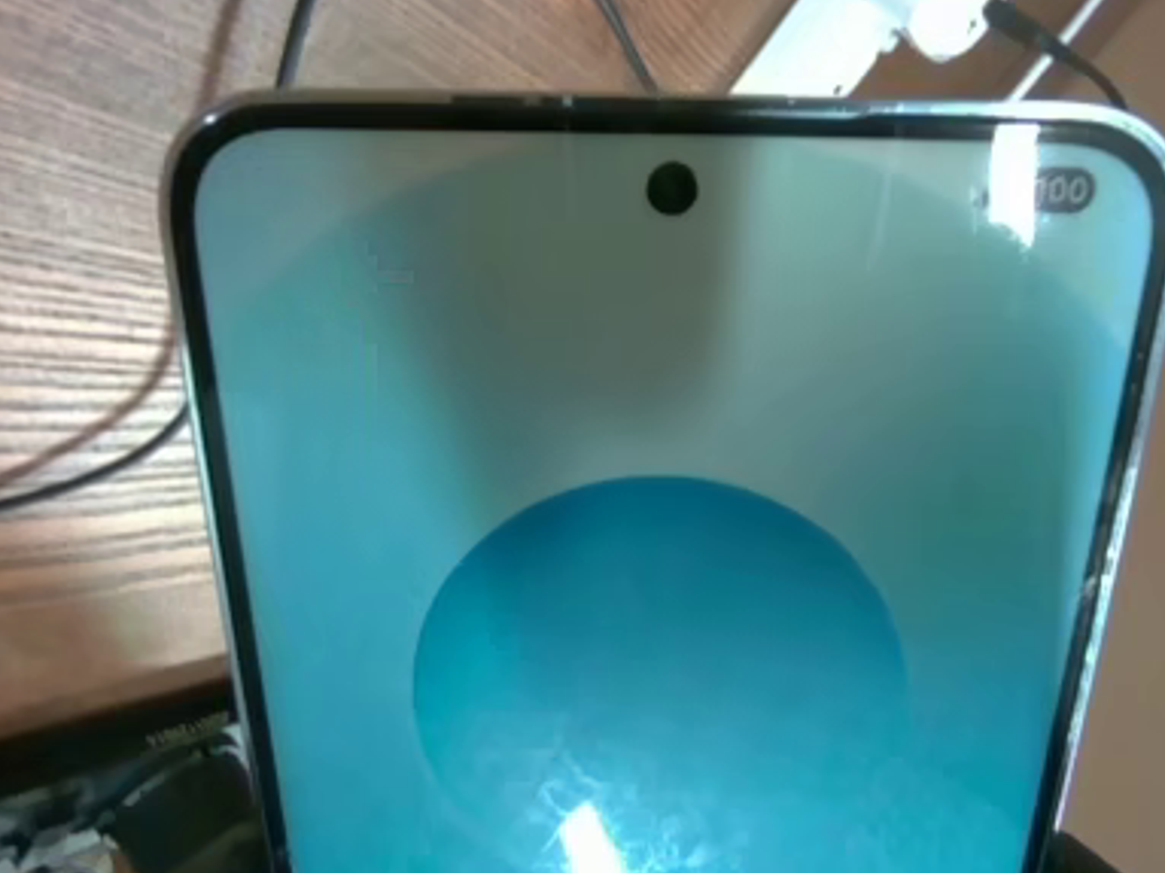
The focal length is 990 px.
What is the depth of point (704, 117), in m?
0.07
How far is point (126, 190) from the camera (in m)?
0.26
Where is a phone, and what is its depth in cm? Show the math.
Position in the image: (673, 372)
Edge pixels: (223, 584), (1108, 584)
Span in pixels = 1108 - 223 = 885 px
Physical span ≈ 7.3 cm
Distance from the camera = focal length * physical span / span in pixels = 990 * 7.3 / 885 = 8.2 cm
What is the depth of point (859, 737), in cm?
8.6
